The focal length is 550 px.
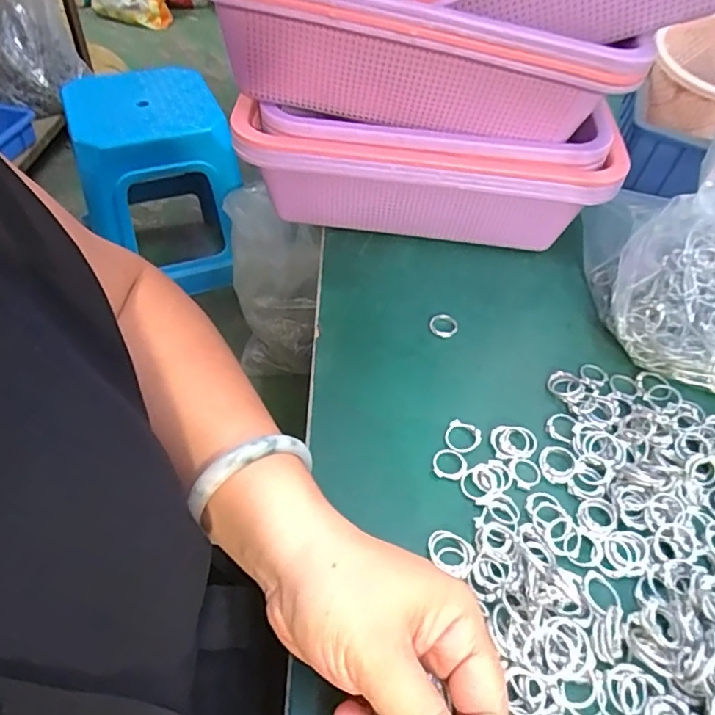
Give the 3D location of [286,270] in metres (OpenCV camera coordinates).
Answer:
(-0.140, -0.172, 1.085)

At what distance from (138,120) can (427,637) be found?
1126 mm

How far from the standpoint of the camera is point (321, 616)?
0.666 feet

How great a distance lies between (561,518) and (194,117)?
100.0 centimetres

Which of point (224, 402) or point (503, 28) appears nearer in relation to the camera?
point (224, 402)

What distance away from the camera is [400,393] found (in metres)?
0.372

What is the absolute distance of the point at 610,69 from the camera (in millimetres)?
338

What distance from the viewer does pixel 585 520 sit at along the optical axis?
1.056 ft

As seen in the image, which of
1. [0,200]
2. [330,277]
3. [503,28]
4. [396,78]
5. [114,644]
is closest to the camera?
[114,644]

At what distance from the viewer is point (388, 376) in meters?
0.381

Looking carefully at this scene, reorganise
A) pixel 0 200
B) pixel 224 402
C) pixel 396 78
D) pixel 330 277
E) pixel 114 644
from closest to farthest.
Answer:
pixel 114 644 → pixel 0 200 → pixel 224 402 → pixel 396 78 → pixel 330 277

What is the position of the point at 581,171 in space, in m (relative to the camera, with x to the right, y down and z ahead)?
(0.163, -0.136, 0.399)

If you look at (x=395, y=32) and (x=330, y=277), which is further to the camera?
(x=330, y=277)

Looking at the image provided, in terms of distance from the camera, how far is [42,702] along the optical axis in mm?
145

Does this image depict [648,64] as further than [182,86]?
No

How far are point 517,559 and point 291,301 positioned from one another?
2.961ft

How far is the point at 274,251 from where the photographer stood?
106.3 centimetres

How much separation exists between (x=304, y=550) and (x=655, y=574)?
208 millimetres

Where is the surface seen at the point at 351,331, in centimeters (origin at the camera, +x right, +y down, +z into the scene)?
(-0.5, -1.9, 40.4)

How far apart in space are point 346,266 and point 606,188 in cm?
20.3

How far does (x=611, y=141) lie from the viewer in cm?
40.0

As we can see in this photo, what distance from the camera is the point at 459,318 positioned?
42.0 centimetres

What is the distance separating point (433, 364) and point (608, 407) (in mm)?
123
